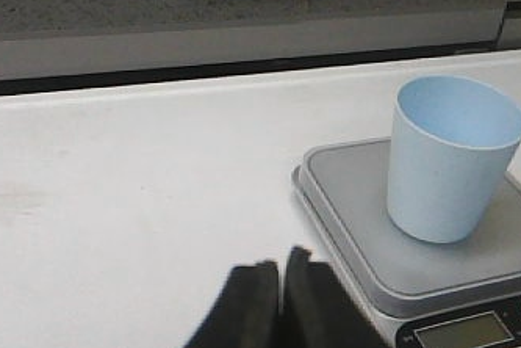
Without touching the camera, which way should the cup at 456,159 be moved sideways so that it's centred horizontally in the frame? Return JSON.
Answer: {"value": "left"}
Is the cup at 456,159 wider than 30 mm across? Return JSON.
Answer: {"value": true}
